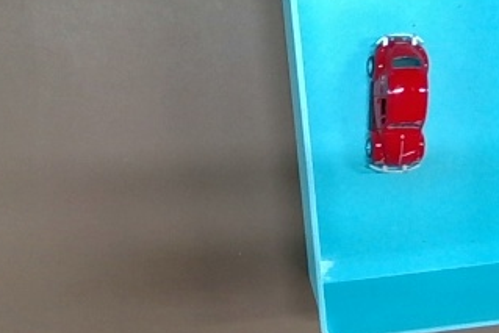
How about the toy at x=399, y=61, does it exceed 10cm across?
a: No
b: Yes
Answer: a
